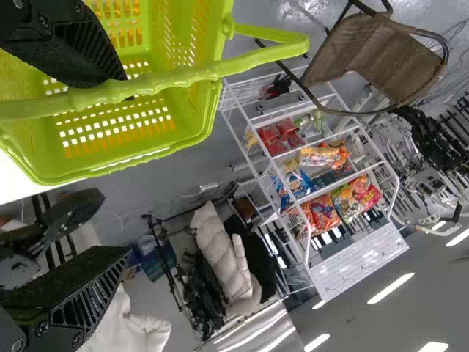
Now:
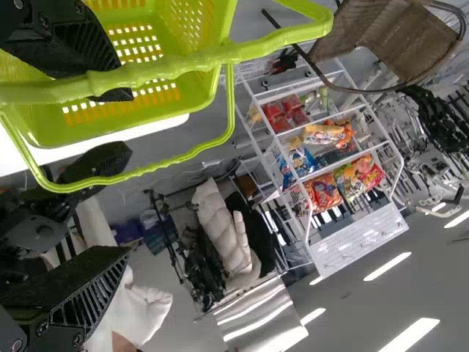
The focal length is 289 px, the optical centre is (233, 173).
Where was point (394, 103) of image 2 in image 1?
[388, 124]
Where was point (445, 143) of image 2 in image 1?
[440, 161]
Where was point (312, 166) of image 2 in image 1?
[309, 188]
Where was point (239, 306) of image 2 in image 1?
[240, 334]
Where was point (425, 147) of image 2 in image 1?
[420, 166]
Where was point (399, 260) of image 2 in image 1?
[401, 282]
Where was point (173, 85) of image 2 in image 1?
[168, 115]
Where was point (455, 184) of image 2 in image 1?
[452, 202]
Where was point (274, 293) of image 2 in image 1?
[276, 319]
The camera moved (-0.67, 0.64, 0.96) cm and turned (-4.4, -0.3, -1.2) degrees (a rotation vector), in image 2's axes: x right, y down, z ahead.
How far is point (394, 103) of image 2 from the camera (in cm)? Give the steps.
Same point in image 1: (388, 124)
Lens distortion: small
Corrected for the turn = (388, 124) rotated by (4.4, 0.3, 1.2) degrees = (394, 104)
Shift in y = 104 − 103 = 1 px, too small to triangulate
Estimated depth ≈ 387.6 cm
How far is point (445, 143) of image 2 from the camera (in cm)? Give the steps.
Same point in image 1: (440, 161)
Lens distortion: small
Corrected for the turn = (440, 161) rotated by (4.4, 0.3, 1.2) degrees = (444, 143)
Shift in x = 444 − 445 = -1 px, too small to triangulate
Estimated depth ≈ 345.4 cm
